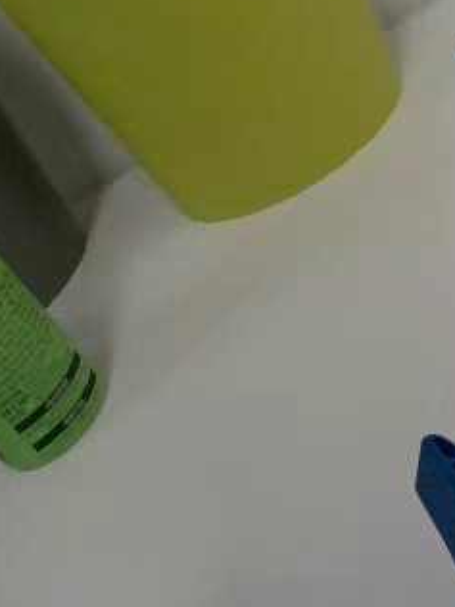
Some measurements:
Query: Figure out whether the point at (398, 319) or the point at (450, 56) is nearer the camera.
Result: That would be the point at (398, 319).
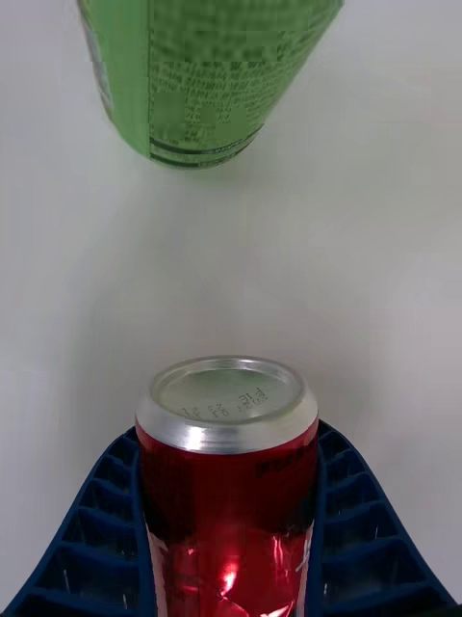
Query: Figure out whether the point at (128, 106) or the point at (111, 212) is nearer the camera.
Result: That would be the point at (128, 106).
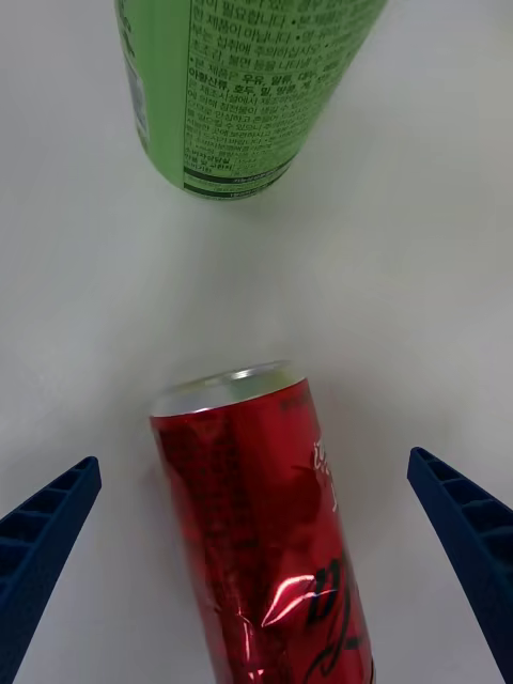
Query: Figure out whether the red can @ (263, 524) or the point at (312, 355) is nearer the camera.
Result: That would be the red can @ (263, 524).
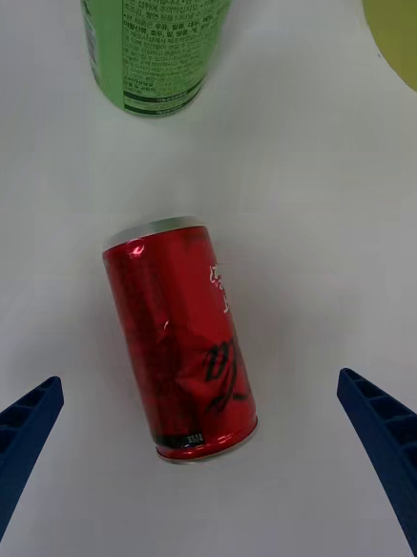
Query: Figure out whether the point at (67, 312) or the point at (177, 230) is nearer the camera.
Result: That would be the point at (177, 230).
